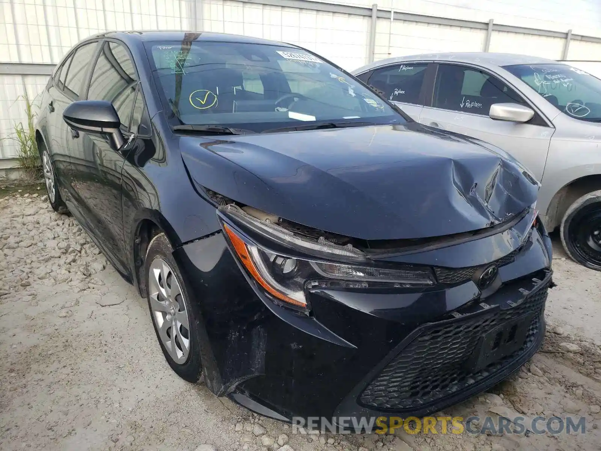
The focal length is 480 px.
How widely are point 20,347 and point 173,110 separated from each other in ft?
4.95

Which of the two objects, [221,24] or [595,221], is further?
[221,24]

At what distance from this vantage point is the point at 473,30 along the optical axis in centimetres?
1019

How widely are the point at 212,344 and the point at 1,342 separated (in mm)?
1545

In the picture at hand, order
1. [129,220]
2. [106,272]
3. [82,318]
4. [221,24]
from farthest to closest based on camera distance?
[221,24]
[106,272]
[82,318]
[129,220]

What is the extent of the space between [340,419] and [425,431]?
53 cm

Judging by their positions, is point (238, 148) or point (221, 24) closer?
point (238, 148)

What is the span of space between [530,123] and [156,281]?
3.02 m

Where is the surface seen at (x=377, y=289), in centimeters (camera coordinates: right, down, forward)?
(25, 21, 154)

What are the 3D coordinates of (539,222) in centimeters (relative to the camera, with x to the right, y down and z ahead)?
(112, -1, 225)

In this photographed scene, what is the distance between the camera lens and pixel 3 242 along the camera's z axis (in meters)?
3.84

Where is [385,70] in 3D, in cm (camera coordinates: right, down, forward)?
(87, -158, 488)

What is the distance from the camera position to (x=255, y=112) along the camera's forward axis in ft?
8.33

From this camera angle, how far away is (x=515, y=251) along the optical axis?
1.85 m

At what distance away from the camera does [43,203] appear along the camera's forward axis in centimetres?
480

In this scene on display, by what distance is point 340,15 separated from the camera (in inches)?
317

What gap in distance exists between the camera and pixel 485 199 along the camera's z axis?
1873 mm

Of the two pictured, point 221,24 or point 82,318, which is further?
point 221,24

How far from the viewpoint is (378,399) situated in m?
1.61

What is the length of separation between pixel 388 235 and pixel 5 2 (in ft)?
19.2

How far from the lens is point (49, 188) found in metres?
4.42

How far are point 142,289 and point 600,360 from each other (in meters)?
2.36

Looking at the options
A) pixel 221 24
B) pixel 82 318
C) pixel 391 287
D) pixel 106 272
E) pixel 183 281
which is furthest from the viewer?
pixel 221 24
